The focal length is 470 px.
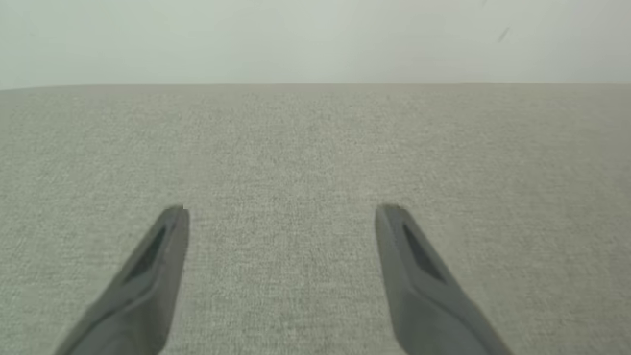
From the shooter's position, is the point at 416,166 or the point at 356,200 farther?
the point at 416,166

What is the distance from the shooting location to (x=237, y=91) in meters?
0.387

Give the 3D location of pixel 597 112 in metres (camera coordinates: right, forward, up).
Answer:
(0.215, 0.374, 0.049)

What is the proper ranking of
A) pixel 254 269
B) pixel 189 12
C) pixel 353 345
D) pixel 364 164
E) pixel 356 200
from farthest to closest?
1. pixel 189 12
2. pixel 364 164
3. pixel 356 200
4. pixel 254 269
5. pixel 353 345

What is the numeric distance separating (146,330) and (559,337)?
17.3 centimetres

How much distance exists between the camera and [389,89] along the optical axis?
40.3cm

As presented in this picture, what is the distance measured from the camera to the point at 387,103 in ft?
1.234

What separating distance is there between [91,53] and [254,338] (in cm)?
49.5

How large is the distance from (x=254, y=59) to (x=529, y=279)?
445mm

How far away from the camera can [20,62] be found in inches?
21.49

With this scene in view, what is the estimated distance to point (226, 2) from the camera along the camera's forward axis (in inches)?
21.29

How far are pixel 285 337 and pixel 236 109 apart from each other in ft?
0.697

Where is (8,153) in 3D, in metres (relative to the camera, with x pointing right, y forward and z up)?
(-0.206, 0.296, 0.016)

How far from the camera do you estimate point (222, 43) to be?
56.3 cm

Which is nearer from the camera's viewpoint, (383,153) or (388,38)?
(383,153)

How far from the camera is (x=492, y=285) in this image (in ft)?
0.684

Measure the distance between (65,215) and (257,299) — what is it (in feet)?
0.400

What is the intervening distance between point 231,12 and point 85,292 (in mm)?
427

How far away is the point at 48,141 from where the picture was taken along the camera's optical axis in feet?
1.013

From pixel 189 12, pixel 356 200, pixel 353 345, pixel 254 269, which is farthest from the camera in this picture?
pixel 189 12

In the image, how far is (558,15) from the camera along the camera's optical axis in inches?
22.97

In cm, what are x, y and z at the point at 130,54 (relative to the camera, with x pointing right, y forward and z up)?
(-22.5, 55.8, 15.1)
